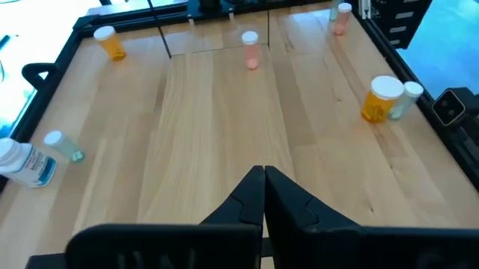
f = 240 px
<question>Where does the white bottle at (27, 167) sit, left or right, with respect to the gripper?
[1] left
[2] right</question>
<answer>[1]</answer>
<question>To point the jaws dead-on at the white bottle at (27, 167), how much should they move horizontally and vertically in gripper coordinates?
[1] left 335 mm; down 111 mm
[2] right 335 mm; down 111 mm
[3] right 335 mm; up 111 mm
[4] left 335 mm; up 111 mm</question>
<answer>[1]</answer>
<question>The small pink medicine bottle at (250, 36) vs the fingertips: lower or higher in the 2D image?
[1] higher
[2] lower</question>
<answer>[1]</answer>
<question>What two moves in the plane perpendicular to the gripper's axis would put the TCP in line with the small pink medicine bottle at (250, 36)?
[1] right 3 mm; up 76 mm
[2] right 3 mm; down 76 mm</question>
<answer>[1]</answer>
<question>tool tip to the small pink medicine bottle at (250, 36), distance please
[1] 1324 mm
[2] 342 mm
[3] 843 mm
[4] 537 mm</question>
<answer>[2]</answer>
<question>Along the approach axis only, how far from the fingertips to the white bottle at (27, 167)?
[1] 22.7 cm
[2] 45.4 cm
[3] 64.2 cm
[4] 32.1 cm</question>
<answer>[1]</answer>
